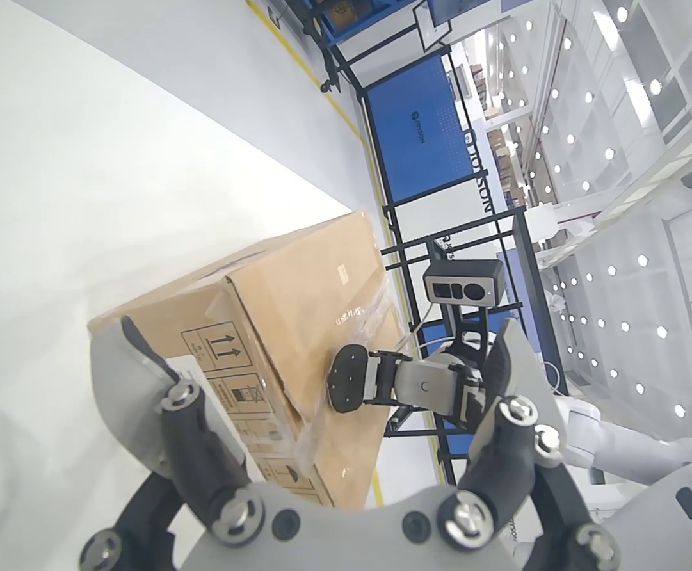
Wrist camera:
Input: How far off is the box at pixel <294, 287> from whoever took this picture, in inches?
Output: The box at pixel <294, 287> sits about 9 in away.
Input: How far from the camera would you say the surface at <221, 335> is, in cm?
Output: 19 cm.
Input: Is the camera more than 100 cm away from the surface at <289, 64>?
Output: Yes
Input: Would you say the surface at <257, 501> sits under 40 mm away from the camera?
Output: No
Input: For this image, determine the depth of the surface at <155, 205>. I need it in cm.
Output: About 33 cm from the camera.
